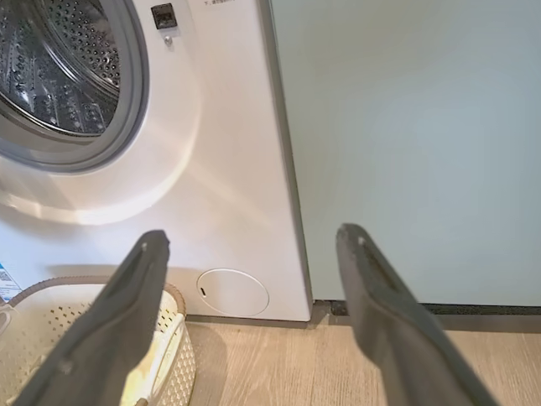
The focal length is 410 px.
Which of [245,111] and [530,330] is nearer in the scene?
[245,111]

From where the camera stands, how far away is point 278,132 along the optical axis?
43.5cm

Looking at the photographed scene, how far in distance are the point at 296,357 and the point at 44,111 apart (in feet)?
1.673

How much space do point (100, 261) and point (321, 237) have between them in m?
0.348

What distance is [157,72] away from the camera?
433 millimetres

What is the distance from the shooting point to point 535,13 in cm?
32.9

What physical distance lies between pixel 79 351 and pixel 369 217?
446mm

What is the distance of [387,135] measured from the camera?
1.372 feet

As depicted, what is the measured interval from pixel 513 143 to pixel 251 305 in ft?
1.355

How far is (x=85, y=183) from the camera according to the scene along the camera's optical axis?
55.5 centimetres

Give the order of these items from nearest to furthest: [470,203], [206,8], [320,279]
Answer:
[206,8] → [470,203] → [320,279]

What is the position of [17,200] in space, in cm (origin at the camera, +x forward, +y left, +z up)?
(58.9, 37.5, 0.4)

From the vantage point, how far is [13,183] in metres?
0.575

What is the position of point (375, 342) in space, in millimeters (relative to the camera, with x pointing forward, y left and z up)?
(82, -20, -27)

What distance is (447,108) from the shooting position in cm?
39.1

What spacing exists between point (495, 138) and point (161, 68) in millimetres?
344

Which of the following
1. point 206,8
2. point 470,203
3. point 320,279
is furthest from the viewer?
point 320,279

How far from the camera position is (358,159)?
1.448 feet

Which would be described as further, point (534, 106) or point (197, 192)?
point (197, 192)

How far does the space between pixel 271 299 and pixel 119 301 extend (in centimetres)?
55.3

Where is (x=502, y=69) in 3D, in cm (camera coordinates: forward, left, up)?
(36.1, -20.3, 11.7)

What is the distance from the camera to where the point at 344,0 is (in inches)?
13.56

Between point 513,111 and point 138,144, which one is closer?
point 513,111
